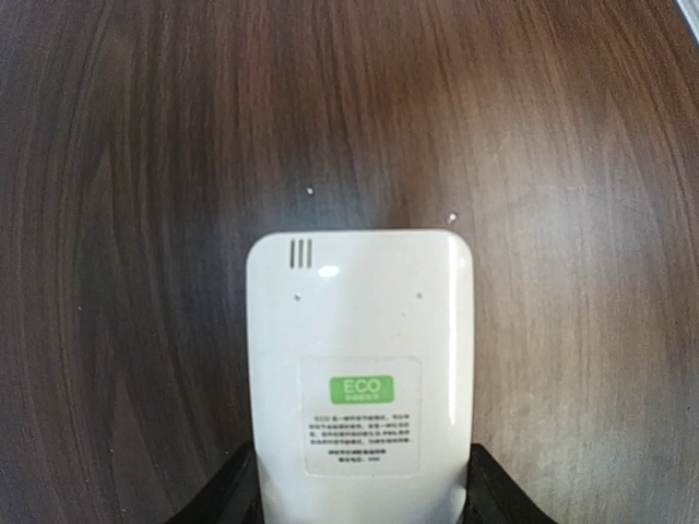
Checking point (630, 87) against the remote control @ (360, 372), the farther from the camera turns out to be point (630, 87).
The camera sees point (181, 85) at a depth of 110 mm.
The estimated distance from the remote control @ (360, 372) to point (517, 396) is 53 mm.
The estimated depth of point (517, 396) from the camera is 101 mm.
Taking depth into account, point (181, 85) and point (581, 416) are 178 mm apart.
